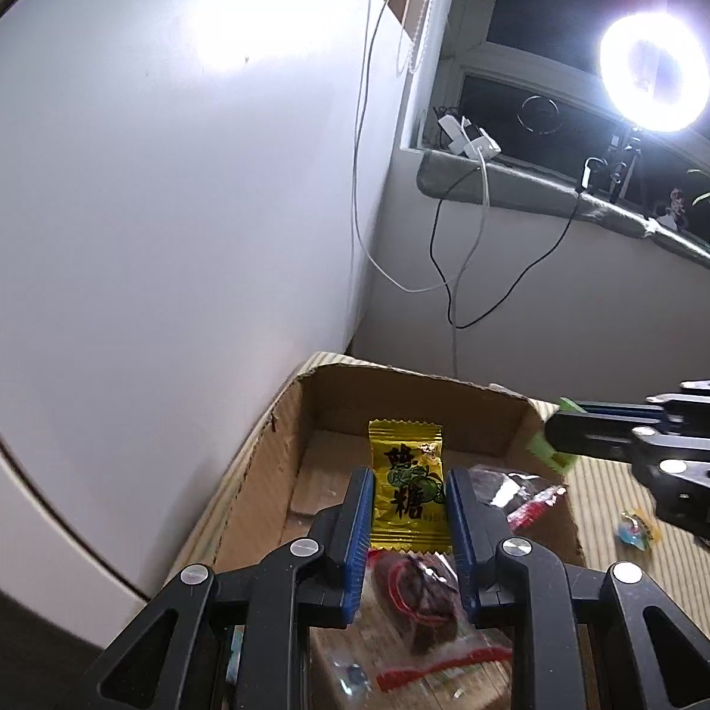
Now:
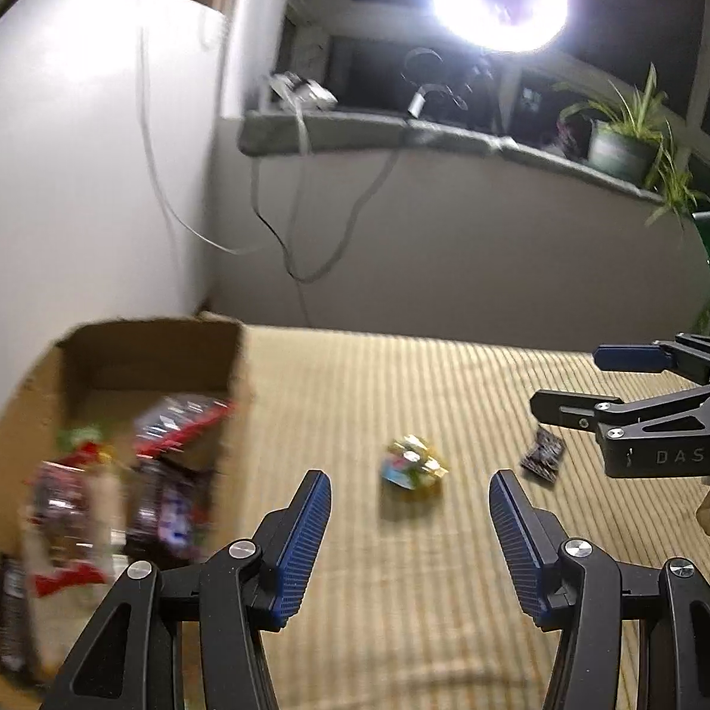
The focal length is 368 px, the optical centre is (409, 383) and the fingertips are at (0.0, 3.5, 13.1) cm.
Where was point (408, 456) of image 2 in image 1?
[638, 525]
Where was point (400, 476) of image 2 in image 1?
[637, 540]
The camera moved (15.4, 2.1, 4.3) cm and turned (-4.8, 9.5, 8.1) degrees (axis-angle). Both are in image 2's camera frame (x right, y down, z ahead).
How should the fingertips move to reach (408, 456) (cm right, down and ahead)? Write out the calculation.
Same point in image 1: (638, 525)
Lens distortion: too large to triangulate
Depth ≈ 22.5 cm
Right of the camera = (x - centre x) · depth / focal length = (408 - 409) · 22.5 / 368 = -0.1 cm
Down from the camera = (y - centre y) · depth / focal length = (456 - 383) · 22.5 / 368 = 4.5 cm
Offset = (right, down, depth) - fingertips = (-0.1, 4.5, 22.5) - (0.0, 3.5, 13.1) = (-0.1, 1.0, 9.4) cm
Between the fingers? no
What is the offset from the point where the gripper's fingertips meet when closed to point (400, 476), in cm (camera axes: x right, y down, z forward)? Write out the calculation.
Same point in image 1: (637, 540)
Lens distortion: too large to triangulate
Depth ≈ 21.4 cm
Right of the camera = (x - centre x) · depth / focal length = (400 - 409) · 21.4 / 368 = -0.5 cm
Down from the camera = (y - centre y) · depth / focal length = (476 - 383) · 21.4 / 368 = 5.4 cm
Offset = (right, down, depth) - fingertips = (-0.5, 5.4, 21.4) - (0.0, 3.5, 13.1) = (-0.5, 1.9, 8.3) cm
Between the fingers? no
